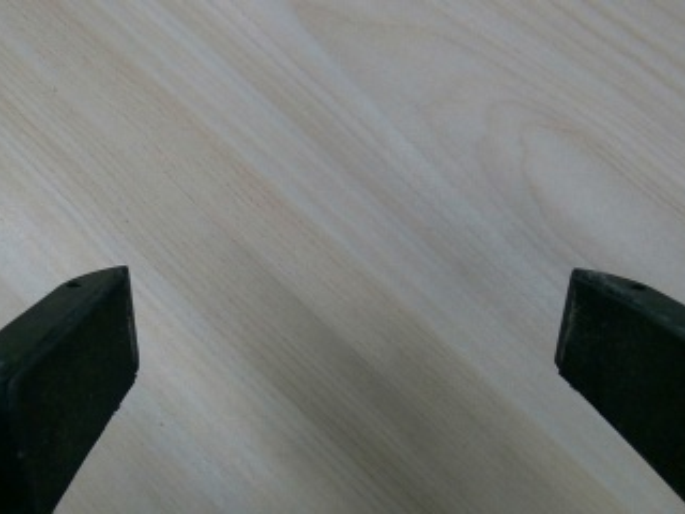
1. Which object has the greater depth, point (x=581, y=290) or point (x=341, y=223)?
Point (x=341, y=223)
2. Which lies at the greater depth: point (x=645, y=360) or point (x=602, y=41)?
Point (x=602, y=41)
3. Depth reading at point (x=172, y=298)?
14 cm
